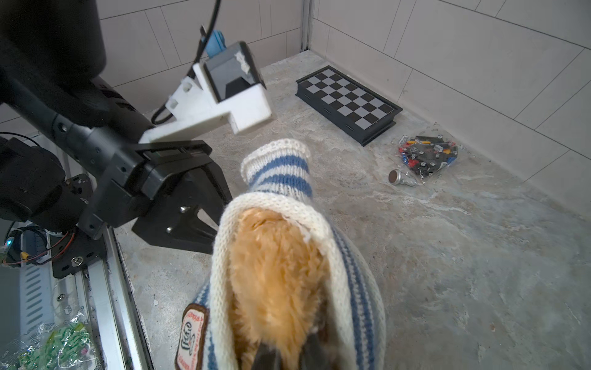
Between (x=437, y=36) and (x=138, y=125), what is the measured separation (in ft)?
2.01

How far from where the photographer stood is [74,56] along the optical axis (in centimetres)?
11.9

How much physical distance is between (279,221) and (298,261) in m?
0.02

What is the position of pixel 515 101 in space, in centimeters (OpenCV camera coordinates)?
(45.2, -18.0, 40.8)

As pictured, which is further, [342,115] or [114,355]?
[342,115]

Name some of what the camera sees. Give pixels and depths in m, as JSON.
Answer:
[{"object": "metal cylinder", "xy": [397, 178], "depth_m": 0.404}, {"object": "chessboard", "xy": [348, 104], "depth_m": 0.505}, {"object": "empty sleeve", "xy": [277, 173], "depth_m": 0.106}]

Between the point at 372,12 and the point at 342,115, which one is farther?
the point at 372,12

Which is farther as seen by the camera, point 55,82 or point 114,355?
point 114,355

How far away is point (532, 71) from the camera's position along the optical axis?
0.38 m

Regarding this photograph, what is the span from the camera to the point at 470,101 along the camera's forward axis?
1.521 feet

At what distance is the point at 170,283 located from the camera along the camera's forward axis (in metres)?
0.33

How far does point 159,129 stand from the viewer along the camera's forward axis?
137 millimetres

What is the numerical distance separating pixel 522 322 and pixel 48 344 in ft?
2.16

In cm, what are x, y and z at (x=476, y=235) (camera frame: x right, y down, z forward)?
(34.1, 5.9, 36.8)

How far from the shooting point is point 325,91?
0.53 m

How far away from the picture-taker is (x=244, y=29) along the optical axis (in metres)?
0.63

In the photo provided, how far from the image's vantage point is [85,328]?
0.28 meters

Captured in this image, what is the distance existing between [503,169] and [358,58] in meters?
0.46
